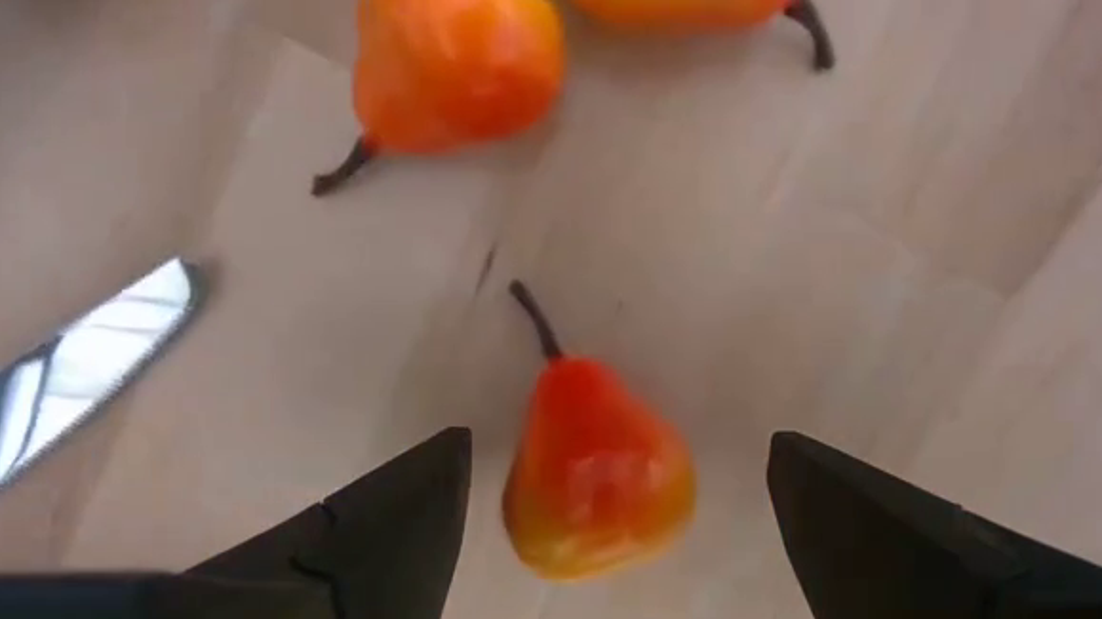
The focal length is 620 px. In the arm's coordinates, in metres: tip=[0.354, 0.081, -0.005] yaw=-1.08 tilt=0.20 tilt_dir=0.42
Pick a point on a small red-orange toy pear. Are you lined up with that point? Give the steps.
Small red-orange toy pear: at (602, 484)
Spot straight below the gripper: (633, 453)
Gap right in the picture ≈ -0.007 m
Gap up in the picture ≈ 0.002 m
Picture right, in the arm's axes = (cos(yaw), sin(yaw)) = (cos(-1.08), sin(-1.08)) = (0.471, -0.882)
Picture up, in the arm's axes = (-sin(yaw), cos(yaw)) = (0.882, 0.471)
Move = gap right × picture right + gap up × picture up = -0.007 × (0.471, -0.882) + 0.002 × (0.882, 0.471) = (-0.002, 0.007) m
New position = tip + move = (0.354, 0.081) + (-0.002, 0.007) = (0.352, 0.088) m
Length of the move = √((-0.002)² + 0.007²) = 0.007 m
Lined up (within 0.02 m)? 0.007 < 0.02, so yes
